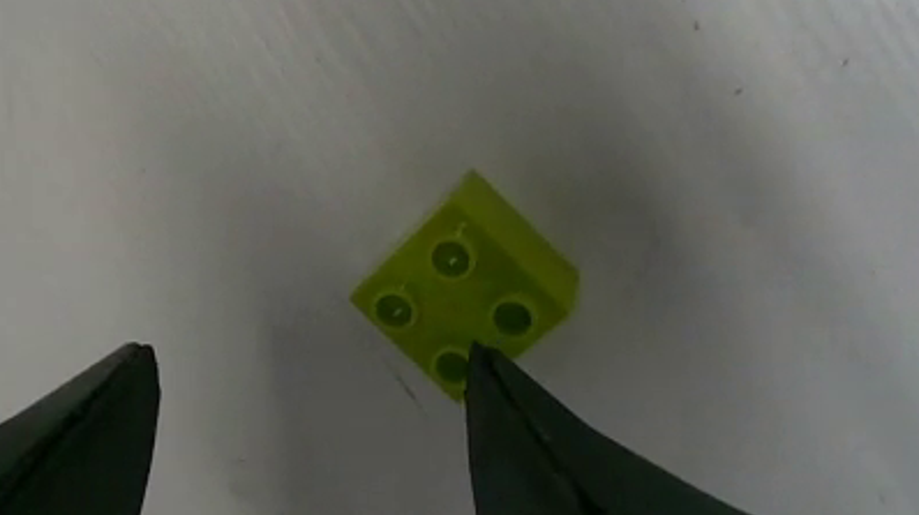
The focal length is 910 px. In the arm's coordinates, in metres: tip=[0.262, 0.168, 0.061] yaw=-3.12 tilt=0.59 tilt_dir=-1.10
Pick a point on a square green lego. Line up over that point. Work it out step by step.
Square green lego: pixel (474, 275)
Where the gripper would land: (363, 294)
Offset right in the picture ≈ 0.021 m
Offset up in the picture ≈ 0.007 m
Picture right, in the arm's axes = (cos(yaw), sin(yaw)) = (cos(-3.12), sin(-3.12)) = (-1.000, -0.022)
Picture up, in the arm's axes = (-sin(yaw), cos(yaw)) = (0.022, -1.000)
Move = offset right · picture right + offset up · picture up = 0.021 · (-1.000, -0.022) + 0.007 · (0.022, -1.000) = (-0.021, -0.007) m
New position = tip + move = (0.262, 0.168) + (-0.021, -0.007) = (0.241, 0.161) m
Distance to move = √((-0.021)² + (-0.007)²) = 0.022 m
Lined up before moving (within 0.02 m)? 0.022 ≥ 0.02, so no
